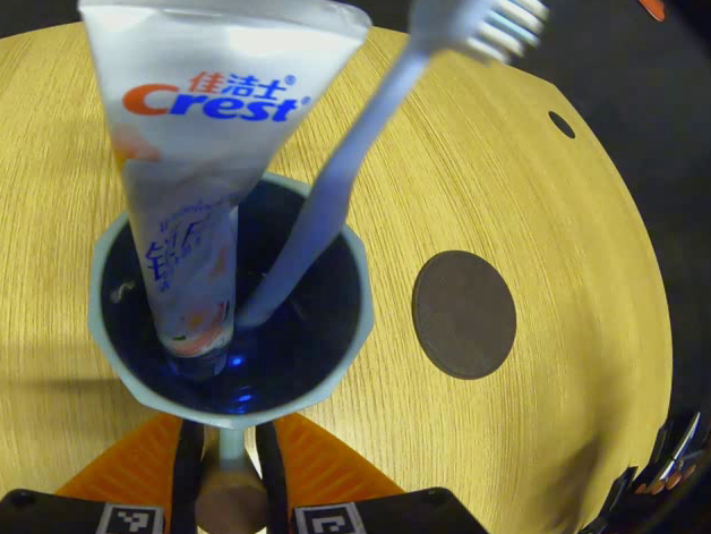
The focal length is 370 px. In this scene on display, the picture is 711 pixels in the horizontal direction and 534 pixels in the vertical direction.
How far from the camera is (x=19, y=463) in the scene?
0.113 m

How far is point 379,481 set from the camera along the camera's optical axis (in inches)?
3.58

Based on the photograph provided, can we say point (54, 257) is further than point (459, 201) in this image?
No

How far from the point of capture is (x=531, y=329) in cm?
29.1

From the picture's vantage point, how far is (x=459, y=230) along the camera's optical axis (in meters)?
0.291

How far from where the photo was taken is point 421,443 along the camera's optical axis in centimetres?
22.0

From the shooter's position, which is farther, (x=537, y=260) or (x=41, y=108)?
(x=537, y=260)

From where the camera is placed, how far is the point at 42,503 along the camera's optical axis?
0.044 metres

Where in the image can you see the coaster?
(463,314)

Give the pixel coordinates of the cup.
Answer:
(230, 310)

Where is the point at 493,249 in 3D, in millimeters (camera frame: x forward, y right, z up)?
(300, 122, 16)

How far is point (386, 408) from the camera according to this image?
0.716 ft

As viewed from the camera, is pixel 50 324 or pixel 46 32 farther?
pixel 46 32

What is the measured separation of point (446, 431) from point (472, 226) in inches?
7.14

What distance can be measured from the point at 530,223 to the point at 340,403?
0.266 m

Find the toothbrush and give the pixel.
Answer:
(345,161)

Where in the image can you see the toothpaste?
(207, 157)

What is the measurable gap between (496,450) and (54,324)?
334 mm

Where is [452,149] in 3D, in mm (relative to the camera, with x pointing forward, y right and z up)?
(330, 102, 125)

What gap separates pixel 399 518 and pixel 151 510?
0.198 ft

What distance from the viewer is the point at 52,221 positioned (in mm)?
171
